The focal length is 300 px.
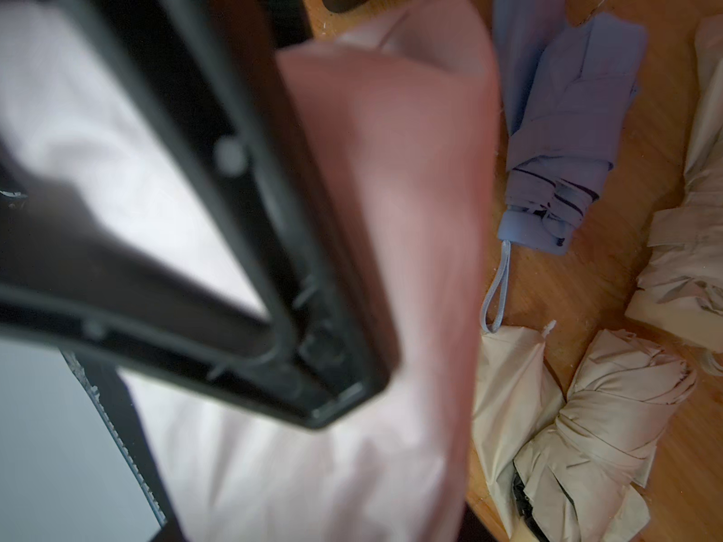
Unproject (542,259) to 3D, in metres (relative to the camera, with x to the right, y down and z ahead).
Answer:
(0.157, -0.010, 0.291)

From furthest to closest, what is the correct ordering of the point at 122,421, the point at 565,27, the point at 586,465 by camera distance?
the point at 122,421
the point at 565,27
the point at 586,465

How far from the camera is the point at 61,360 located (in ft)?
1.032

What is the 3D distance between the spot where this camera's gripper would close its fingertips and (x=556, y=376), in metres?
0.272

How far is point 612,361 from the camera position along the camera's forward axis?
0.813 feet

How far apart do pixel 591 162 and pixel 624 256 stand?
0.092 m

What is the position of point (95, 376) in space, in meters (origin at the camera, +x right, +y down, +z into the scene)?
(-0.304, 0.113, 0.313)

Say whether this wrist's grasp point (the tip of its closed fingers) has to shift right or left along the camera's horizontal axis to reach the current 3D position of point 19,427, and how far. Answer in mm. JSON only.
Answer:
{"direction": "left", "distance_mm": 400}

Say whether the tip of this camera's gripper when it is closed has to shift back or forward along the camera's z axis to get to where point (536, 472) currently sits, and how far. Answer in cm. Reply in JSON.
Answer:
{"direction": "forward", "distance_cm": 17.1}

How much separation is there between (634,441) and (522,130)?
0.224m

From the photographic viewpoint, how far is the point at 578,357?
0.294 m

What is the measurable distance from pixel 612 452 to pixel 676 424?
0.328ft

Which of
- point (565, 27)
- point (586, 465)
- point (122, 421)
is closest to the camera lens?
point (586, 465)

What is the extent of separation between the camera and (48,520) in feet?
1.053

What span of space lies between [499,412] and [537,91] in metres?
0.247

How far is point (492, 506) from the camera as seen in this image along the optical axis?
302 mm

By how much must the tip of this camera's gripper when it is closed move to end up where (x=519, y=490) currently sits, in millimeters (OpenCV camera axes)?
(145, 127, 188)

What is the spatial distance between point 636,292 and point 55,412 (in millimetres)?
595

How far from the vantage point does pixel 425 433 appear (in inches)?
2.25

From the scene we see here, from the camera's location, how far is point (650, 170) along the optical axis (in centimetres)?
28.7

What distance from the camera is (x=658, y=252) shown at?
0.889ft

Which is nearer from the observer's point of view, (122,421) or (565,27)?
(565,27)

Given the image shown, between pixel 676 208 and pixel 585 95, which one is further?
pixel 676 208

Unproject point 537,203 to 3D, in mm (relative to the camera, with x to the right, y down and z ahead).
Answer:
(134, -49, 255)

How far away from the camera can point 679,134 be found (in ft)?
0.937

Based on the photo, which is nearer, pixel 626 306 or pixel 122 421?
pixel 626 306

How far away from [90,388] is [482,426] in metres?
0.413
